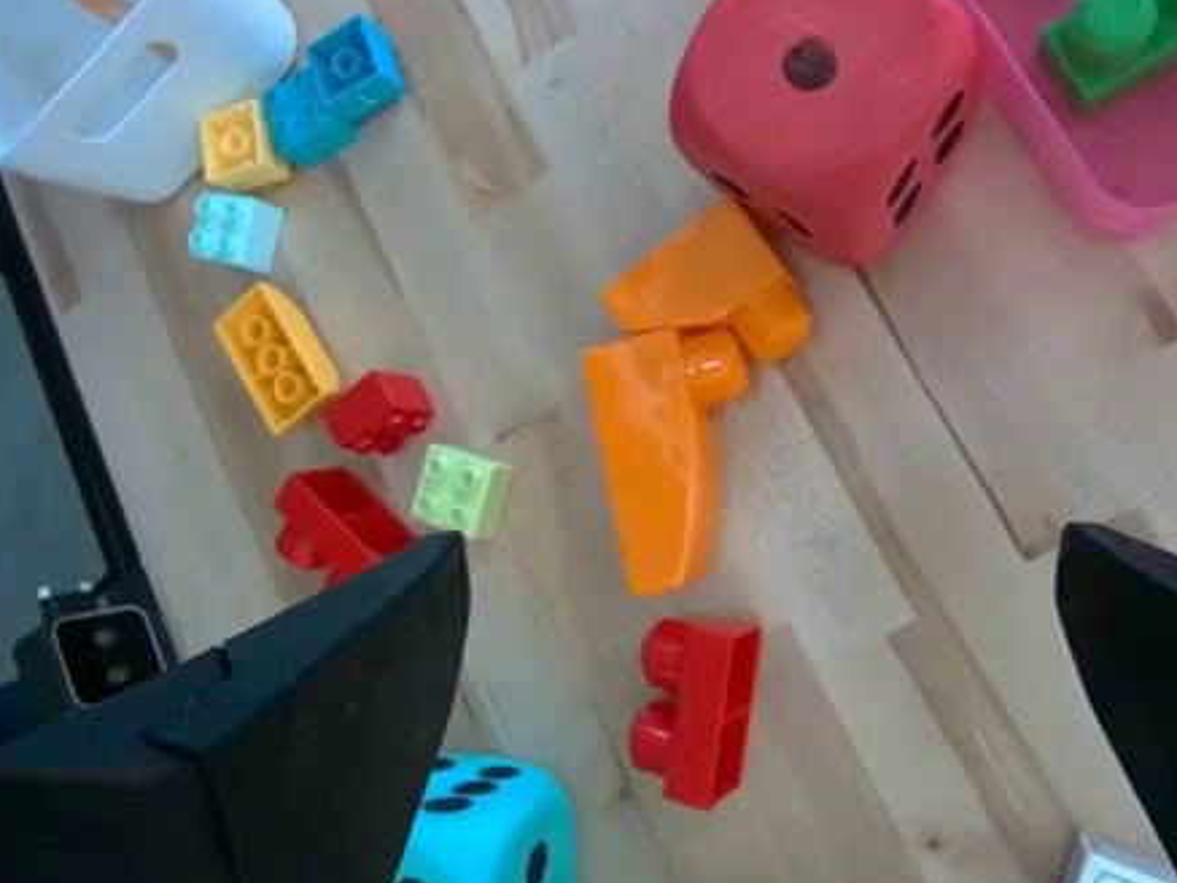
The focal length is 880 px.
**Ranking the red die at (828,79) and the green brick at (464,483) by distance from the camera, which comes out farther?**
the green brick

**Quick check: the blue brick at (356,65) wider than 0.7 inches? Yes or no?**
yes

